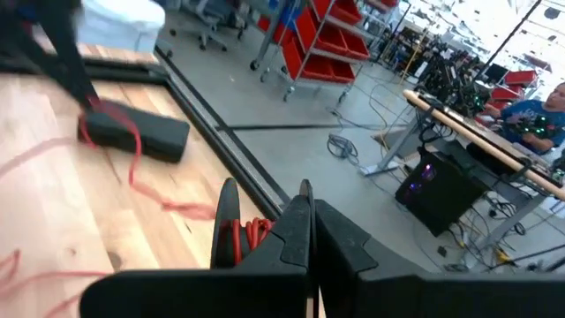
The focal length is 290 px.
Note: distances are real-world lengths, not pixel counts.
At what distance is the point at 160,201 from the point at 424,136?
8.163ft

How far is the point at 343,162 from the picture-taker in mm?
2530

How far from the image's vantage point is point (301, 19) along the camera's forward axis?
297.2cm

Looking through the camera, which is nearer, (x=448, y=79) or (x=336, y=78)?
(x=448, y=79)

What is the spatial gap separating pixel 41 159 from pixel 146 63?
383mm

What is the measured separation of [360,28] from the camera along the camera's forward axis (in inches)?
130.00

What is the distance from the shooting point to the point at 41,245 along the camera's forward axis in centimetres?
30.1

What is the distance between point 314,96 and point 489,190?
7.260ft

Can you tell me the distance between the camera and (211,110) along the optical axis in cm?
226.8

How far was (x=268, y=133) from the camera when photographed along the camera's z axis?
7.794 ft

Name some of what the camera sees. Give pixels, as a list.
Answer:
- small black reel (243,238)

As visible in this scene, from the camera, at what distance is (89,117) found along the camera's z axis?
0.430 metres

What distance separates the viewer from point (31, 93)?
1.550 ft

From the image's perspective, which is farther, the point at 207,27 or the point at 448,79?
the point at 207,27

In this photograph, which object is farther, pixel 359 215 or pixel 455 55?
pixel 455 55

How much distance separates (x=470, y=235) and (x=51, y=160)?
271.3cm

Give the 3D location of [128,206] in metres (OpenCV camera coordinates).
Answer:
(-0.210, 0.061, 0.383)

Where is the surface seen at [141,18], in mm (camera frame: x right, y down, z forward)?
(-737, -738, 1469)
